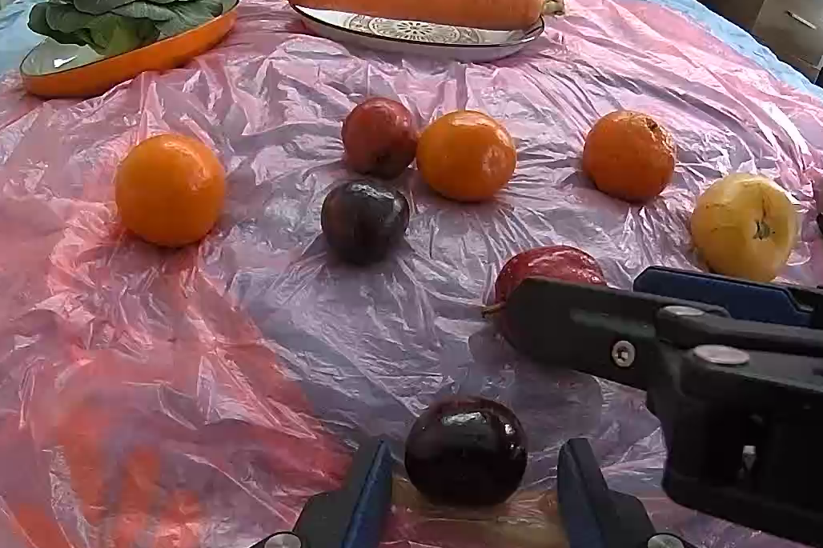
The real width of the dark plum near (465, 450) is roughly 3 cm.
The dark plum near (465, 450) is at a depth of 11 cm.
